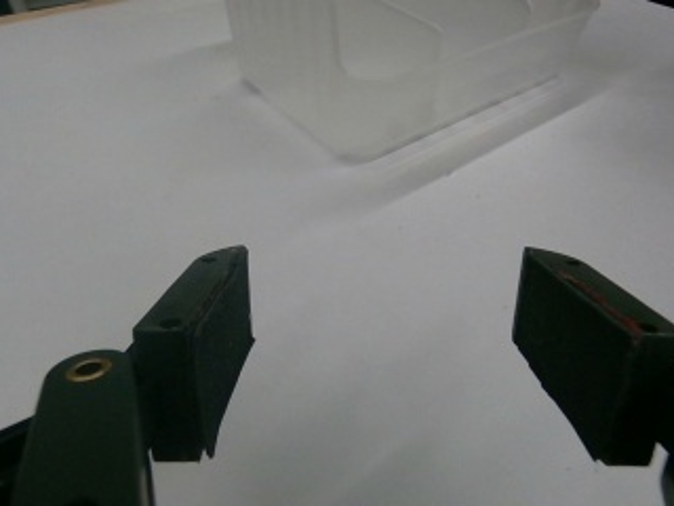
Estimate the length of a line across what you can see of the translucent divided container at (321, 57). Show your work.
Physical span ≈ 21.2 cm
Edge pixels: (247, 79), (548, 79)
Span in pixels = 548 - 247 = 301 px
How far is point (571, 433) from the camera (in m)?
0.160
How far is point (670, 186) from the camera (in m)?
0.261
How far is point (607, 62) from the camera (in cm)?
36.9
